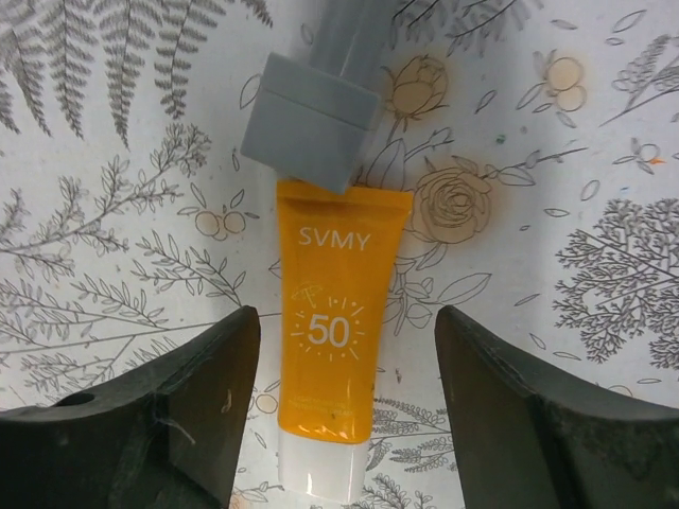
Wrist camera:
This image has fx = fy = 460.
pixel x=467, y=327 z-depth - 11.7 cm
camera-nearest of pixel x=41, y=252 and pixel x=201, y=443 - pixel x=201, y=443
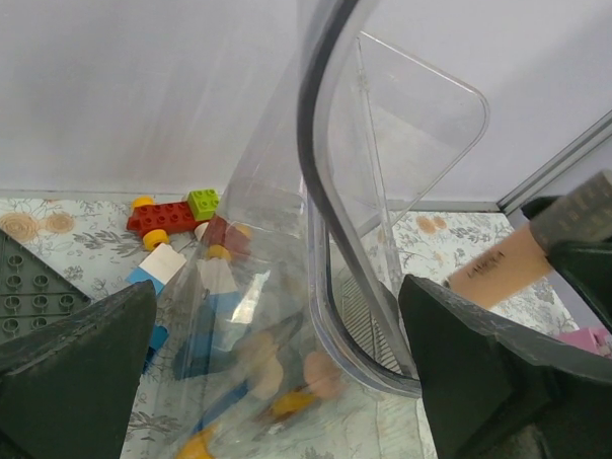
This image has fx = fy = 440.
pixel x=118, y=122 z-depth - 43.8 cm
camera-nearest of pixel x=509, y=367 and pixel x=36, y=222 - pixel x=509, y=367
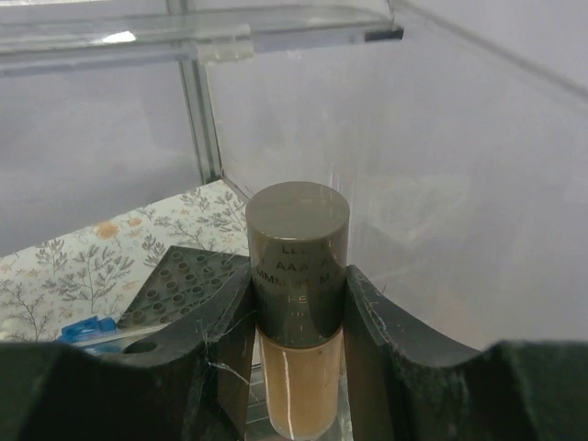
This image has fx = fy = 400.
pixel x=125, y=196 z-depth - 63.3 cm
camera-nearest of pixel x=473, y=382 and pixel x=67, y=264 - pixel x=473, y=382
